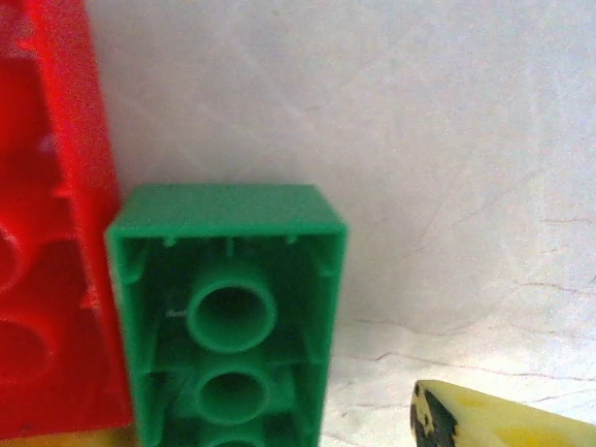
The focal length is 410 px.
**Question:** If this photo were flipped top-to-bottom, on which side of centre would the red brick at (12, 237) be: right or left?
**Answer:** left

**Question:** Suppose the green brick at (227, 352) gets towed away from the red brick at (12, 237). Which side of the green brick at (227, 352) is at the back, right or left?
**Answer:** left

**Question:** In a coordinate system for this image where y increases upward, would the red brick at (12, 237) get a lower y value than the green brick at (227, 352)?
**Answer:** no

